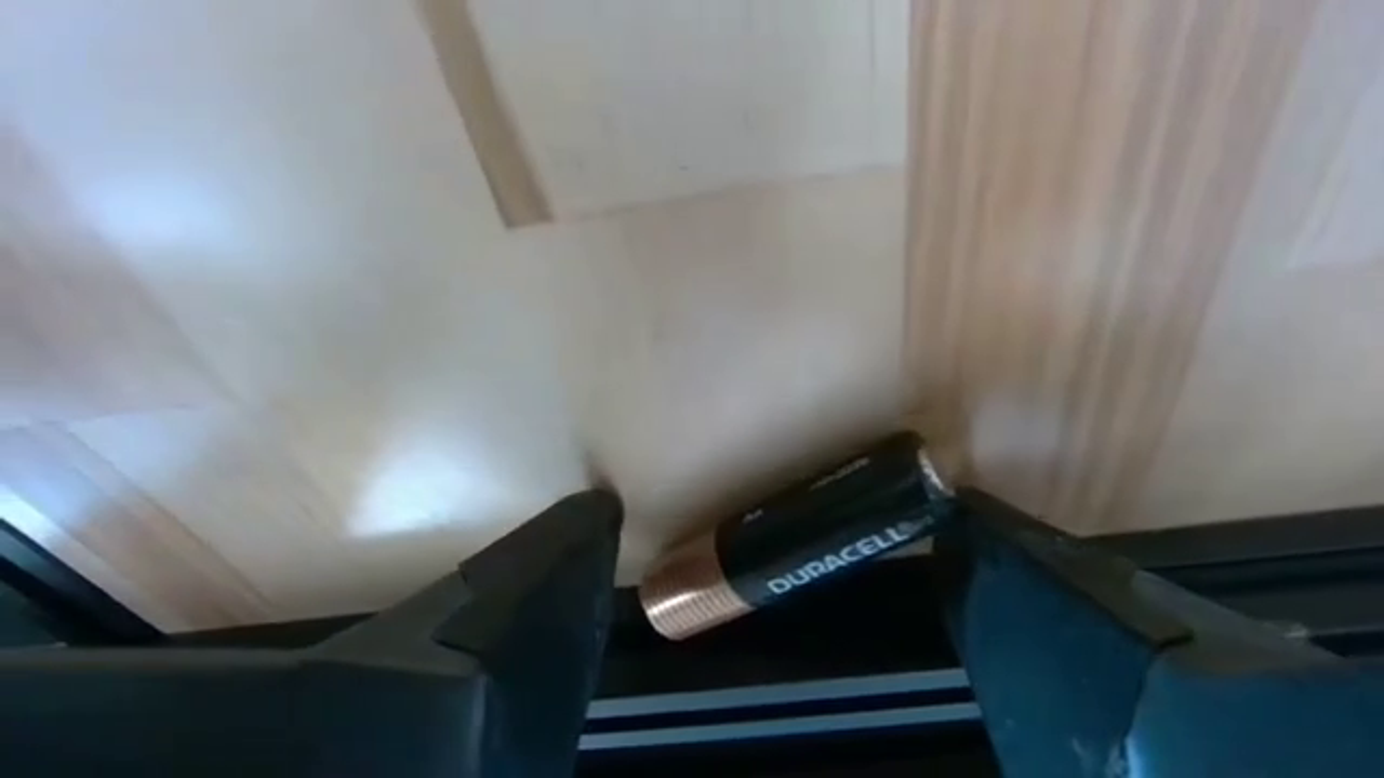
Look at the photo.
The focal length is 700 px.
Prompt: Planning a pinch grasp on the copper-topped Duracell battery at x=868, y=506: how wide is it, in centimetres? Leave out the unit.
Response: 1.3

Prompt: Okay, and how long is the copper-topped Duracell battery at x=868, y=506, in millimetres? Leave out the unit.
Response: 49

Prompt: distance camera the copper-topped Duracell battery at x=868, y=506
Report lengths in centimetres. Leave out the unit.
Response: 9.5

